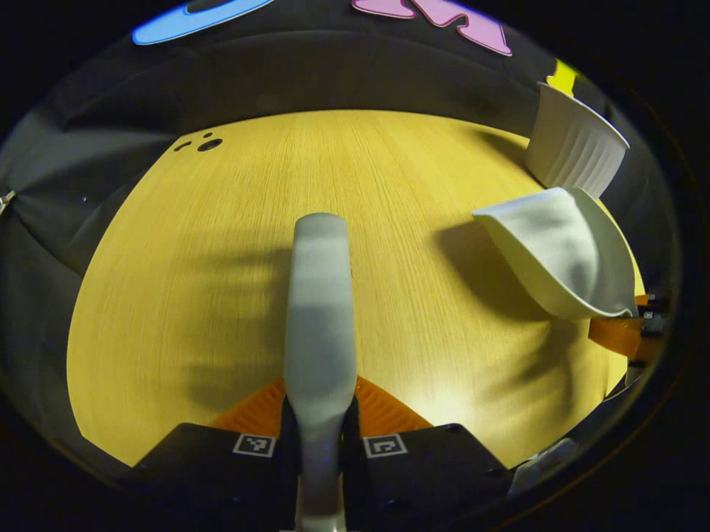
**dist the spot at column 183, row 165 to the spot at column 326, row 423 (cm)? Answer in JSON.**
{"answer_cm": 46.0}

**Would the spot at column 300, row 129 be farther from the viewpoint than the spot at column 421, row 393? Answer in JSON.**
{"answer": true}

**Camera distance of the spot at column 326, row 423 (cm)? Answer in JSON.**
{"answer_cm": 8.6}

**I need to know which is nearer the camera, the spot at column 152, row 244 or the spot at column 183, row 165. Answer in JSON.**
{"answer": "spot at column 152, row 244"}

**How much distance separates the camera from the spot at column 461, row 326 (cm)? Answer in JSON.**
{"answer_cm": 18.5}

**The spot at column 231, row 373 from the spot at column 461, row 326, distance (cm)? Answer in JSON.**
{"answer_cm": 19.4}

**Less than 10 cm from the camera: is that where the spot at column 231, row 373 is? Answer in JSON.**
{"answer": false}

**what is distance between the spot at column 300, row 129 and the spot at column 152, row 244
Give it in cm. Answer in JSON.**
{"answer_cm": 33.3}

